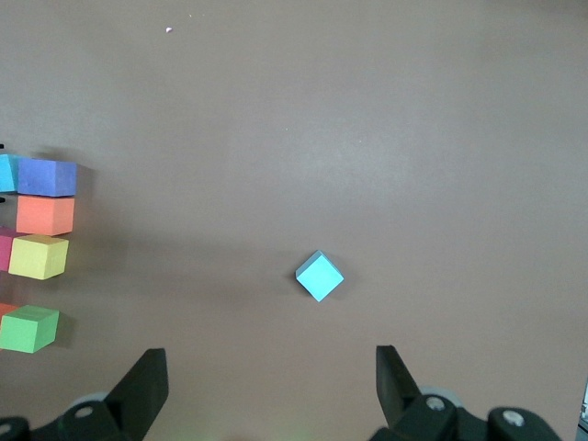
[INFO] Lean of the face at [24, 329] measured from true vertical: 88 deg
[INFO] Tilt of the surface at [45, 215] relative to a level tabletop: 4 deg
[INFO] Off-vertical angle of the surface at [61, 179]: 1 deg
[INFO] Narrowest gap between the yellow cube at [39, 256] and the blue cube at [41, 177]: 0.07 m
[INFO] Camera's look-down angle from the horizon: 85 deg
